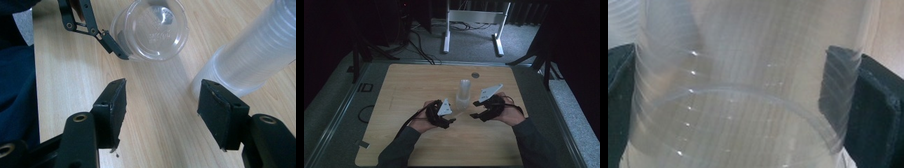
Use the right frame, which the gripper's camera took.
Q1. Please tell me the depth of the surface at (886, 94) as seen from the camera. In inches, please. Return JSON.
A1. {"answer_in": 2.7}

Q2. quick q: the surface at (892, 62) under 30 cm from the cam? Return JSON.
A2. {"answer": true}

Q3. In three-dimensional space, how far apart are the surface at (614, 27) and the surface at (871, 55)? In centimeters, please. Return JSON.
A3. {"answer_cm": 17.1}

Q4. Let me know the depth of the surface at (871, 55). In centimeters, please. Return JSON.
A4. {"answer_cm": 21.9}

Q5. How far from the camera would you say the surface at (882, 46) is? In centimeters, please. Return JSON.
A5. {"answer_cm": 22.1}

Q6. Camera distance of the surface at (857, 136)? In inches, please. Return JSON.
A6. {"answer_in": 3.0}

